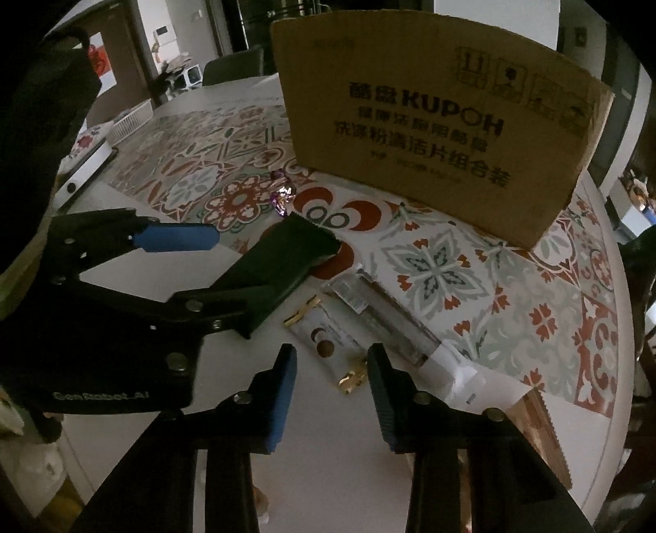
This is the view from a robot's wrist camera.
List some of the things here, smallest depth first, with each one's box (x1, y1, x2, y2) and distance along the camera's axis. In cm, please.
- clear plastic snack package: [325, 269, 485, 409]; 10.8 cm
- clear plastic snack package: [284, 295, 367, 395]; 12.8 cm
- shiny purple wrapped candy: [269, 170, 296, 217]; 20.7 cm

